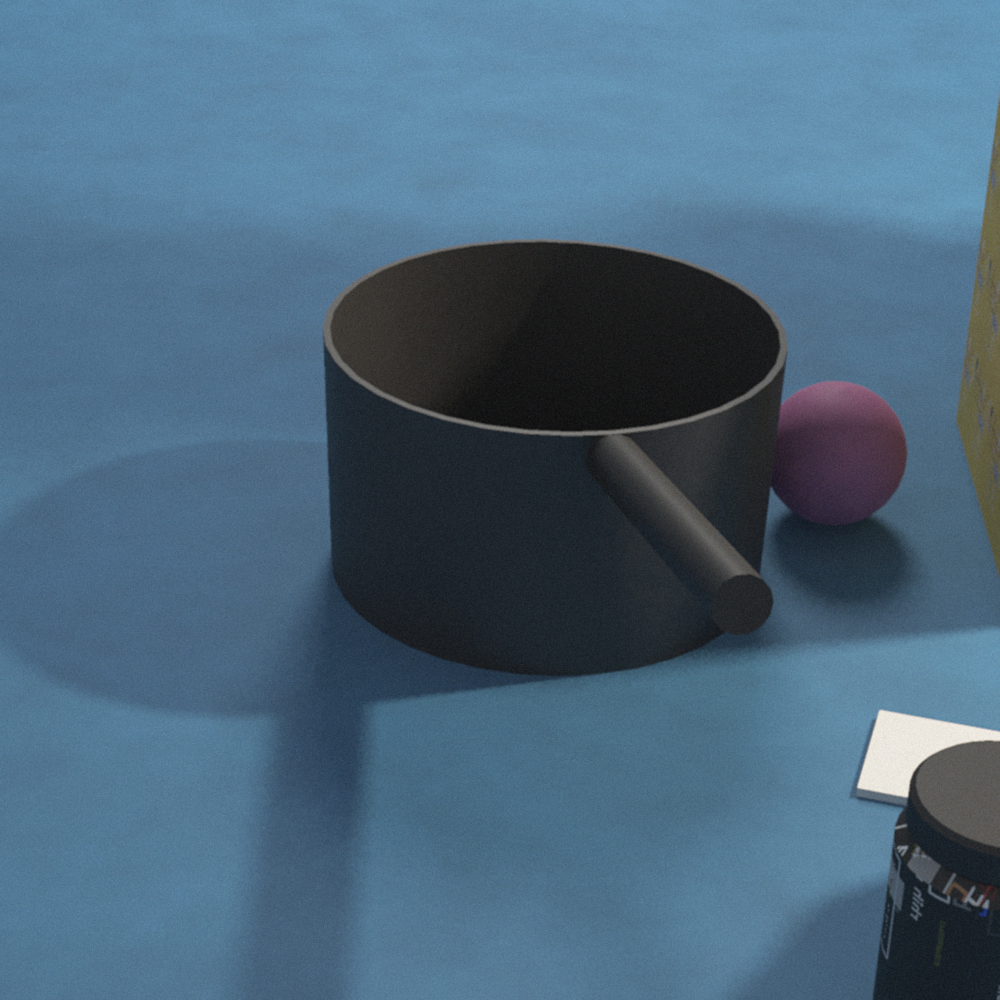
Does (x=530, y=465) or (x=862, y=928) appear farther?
(x=530, y=465)

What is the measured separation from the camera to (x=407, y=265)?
3.634ft

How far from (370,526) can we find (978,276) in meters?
0.353

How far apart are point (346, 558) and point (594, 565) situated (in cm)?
12.2

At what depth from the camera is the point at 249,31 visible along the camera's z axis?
175.5 centimetres

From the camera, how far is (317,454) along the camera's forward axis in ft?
3.884

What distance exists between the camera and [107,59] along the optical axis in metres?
1.692

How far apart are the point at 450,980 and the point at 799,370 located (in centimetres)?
52.8

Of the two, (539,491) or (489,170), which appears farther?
(489,170)

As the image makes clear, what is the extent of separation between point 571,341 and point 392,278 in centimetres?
10.0

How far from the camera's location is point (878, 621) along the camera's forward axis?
1.061 metres

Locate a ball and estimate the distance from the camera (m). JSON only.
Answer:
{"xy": [837, 453], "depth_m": 1.095}

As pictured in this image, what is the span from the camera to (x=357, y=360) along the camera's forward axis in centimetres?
109.6

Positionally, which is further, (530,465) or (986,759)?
(530,465)

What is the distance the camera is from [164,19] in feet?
5.819

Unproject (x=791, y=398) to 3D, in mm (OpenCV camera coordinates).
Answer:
(135, -47, 1121)

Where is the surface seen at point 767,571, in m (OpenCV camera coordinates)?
(0.121, 0.032, 1.097)

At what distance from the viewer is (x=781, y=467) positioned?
1.109 metres
